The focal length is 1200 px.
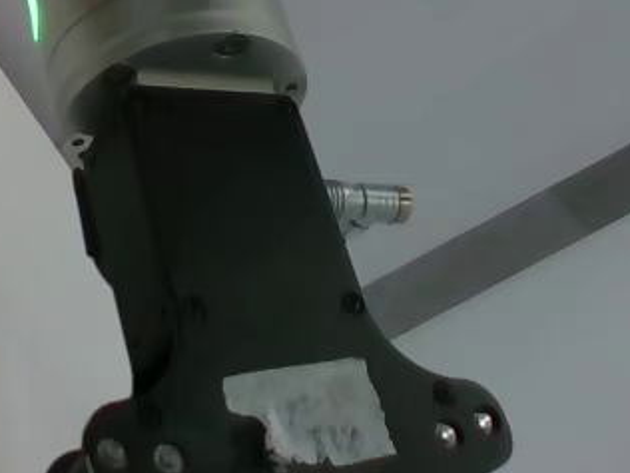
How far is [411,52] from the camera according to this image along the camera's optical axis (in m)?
0.81

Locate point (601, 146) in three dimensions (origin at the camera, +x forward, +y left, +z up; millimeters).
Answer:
(901, -206, 65)

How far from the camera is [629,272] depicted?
966 mm

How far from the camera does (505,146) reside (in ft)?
2.89

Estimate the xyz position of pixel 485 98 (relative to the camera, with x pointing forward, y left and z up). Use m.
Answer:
(0.848, -0.117, 0.095)

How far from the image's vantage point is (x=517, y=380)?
37.83 inches

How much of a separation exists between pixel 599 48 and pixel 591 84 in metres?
0.03

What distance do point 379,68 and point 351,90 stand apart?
0.02 meters

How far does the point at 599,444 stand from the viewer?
2.997 feet

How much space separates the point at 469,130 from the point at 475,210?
0.08 m

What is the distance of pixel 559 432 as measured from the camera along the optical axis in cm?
92.9

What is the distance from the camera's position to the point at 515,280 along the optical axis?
1.00 m

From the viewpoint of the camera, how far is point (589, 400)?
93.1 cm

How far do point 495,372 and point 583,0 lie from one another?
30.8cm

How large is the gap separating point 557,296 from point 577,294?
1.6 cm

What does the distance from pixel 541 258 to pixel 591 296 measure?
0.05 metres

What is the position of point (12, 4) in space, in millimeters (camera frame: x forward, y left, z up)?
(725, 184, 142)

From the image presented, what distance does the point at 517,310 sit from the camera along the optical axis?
988mm
